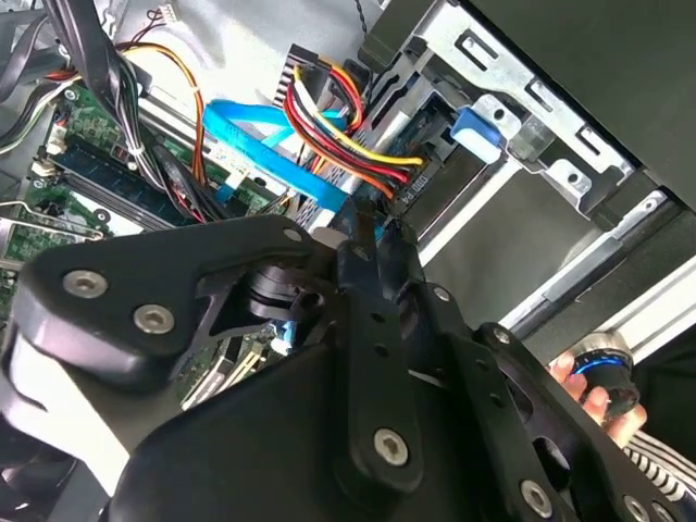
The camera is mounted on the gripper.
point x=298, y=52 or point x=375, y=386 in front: Point x=375, y=386.
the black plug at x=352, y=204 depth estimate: 15.0cm.
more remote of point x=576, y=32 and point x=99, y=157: Point x=99, y=157.
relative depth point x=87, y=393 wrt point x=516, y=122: -7.1cm.
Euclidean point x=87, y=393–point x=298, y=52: 12.2cm.
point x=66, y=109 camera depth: 26.4cm.
